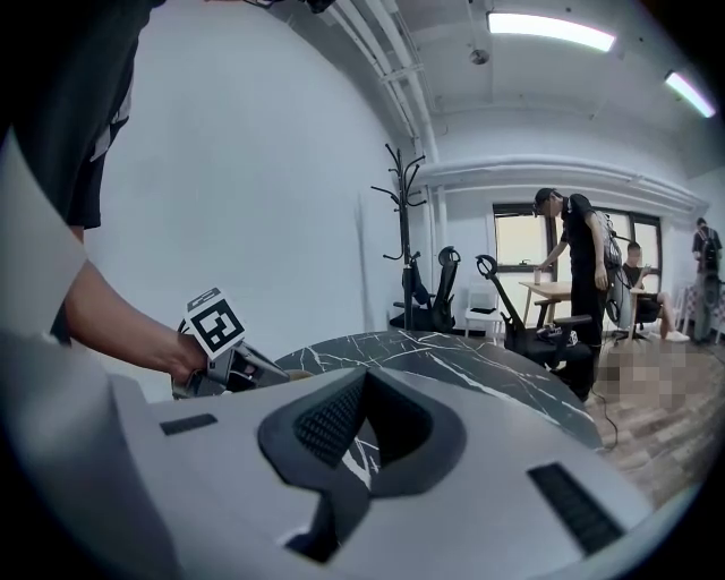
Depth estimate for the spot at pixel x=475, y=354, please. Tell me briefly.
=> The z-distance from the camera to the spot at pixel x=475, y=354 is 45.9 centimetres.
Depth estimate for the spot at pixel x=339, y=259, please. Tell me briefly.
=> The z-distance from the camera to the spot at pixel x=339, y=259 is 98.5 centimetres.
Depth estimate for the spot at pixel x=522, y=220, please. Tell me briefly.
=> The z-distance from the camera to the spot at pixel x=522, y=220 is 177.8 centimetres.
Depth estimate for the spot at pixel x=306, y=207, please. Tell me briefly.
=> The z-distance from the camera to the spot at pixel x=306, y=207 is 74.9 centimetres.
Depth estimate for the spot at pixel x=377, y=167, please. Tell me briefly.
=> The z-distance from the camera to the spot at pixel x=377, y=167 is 148.0 centimetres.
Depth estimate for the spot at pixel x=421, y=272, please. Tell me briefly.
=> The z-distance from the camera to the spot at pixel x=421, y=272 is 218.2 centimetres.
